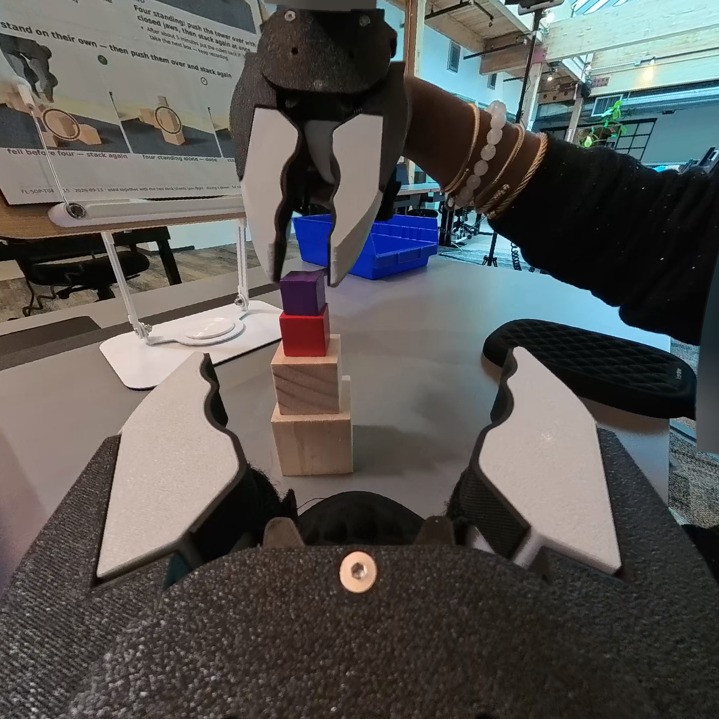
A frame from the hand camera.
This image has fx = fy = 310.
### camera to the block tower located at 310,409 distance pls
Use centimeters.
19.2 cm.

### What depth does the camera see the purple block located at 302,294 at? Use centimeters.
16.6 cm.

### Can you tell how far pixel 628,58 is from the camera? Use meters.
4.859 m.

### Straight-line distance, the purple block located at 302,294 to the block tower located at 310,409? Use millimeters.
72 mm.

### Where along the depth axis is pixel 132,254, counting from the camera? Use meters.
1.837 m.

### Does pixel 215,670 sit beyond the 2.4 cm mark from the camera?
Yes.

